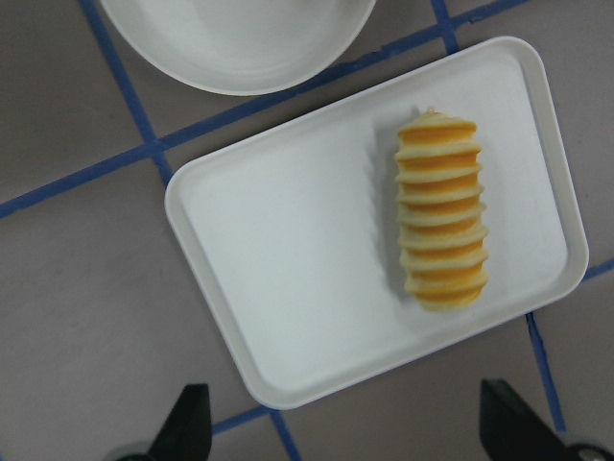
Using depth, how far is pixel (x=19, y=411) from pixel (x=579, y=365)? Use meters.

0.498 meters

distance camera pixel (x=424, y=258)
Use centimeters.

33.2 centimeters

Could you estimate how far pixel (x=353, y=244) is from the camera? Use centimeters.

36.6 centimeters

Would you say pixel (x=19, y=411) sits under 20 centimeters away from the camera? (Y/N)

N

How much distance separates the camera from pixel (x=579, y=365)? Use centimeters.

40.9 centimeters

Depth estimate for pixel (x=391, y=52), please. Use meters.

0.337 meters

